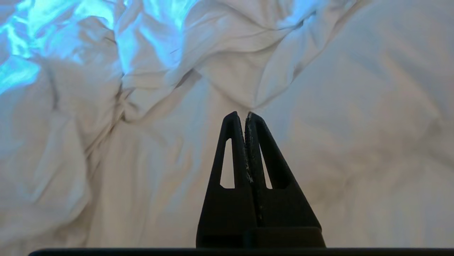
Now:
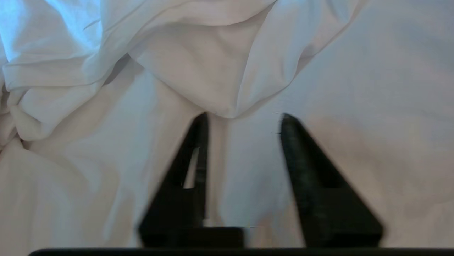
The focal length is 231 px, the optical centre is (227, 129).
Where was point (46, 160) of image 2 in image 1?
[143, 129]
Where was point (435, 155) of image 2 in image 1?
[366, 123]
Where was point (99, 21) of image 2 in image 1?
[178, 50]
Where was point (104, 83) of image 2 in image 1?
[176, 86]
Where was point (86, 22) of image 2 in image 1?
[168, 51]
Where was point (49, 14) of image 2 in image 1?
[148, 46]
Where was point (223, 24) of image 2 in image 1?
[250, 51]
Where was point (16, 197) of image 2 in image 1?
[127, 148]
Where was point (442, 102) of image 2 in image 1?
[370, 93]
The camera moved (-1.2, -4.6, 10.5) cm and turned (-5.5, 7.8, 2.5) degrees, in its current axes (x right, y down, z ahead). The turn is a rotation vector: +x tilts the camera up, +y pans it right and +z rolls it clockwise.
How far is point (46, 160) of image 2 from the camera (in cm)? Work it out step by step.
In image 1: (143, 129)
Lens distortion: small
Corrected for the turn = (143, 129) rotated by (5.5, -7.8, -2.5) degrees = (104, 111)
Parallax in x = 104 - 46 = 58 px
Pixels from centre = 104 - 227 = -123 px
Depth = (focal length * move right - pixels from centre * move ahead) / parallax = (231 * (-1.2) - (-123) * 10.5) / 58 = (-277.2 - (-1291.5)) / 58 = 1014.3 / 58 = 17.5 cm
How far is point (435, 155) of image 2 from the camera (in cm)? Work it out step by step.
In image 1: (366, 123)
Lens distortion: small
Corrected for the turn = (366, 123) rotated by (5.5, -7.8, -2.5) degrees = (326, 97)
Parallax in x = 326 - 435 = -109 px
Pixels from centre = 326 - 227 = 99 px
Depth = (focal length * move right - pixels from centre * move ahead) / parallax = (231 * (-1.2) - 99 * 10.5) / (-109) = (-277.2 - 1039.5) / (-109) = -1316.7 / (-109) = 12.1 cm
